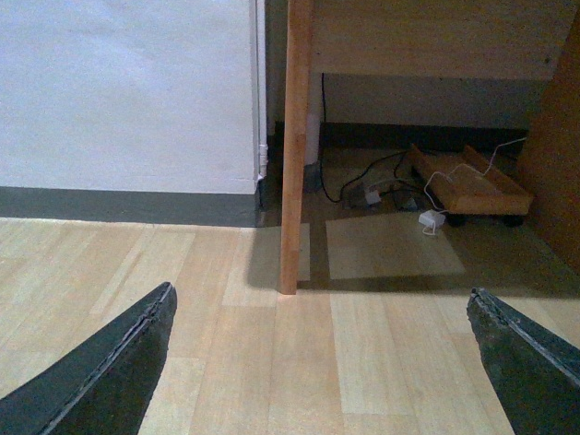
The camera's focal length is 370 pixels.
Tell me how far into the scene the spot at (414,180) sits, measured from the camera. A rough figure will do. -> 137 cm
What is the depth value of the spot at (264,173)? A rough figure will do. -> 100 cm
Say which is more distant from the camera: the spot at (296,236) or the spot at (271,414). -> The spot at (296,236)
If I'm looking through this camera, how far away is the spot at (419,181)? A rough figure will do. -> 136 cm
